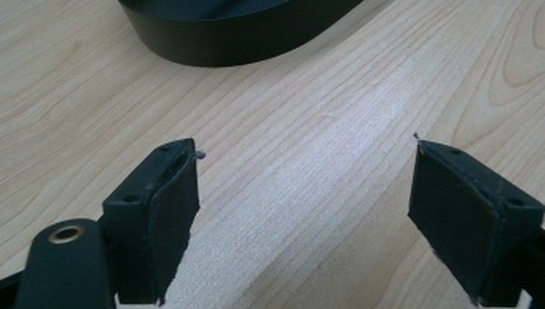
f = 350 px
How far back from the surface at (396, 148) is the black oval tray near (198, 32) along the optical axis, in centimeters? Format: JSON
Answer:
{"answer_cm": 2.7}
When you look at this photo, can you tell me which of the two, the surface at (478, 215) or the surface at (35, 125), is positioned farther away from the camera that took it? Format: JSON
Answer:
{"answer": "surface at (35, 125)"}
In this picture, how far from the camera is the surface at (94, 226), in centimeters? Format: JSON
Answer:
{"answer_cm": 6.7}
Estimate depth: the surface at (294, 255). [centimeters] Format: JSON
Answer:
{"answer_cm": 13.0}
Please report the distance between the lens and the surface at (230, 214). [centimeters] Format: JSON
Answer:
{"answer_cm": 14.3}
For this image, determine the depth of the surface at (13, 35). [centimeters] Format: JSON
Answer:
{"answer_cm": 24.1}
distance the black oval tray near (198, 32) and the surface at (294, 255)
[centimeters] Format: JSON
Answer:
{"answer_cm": 11.8}
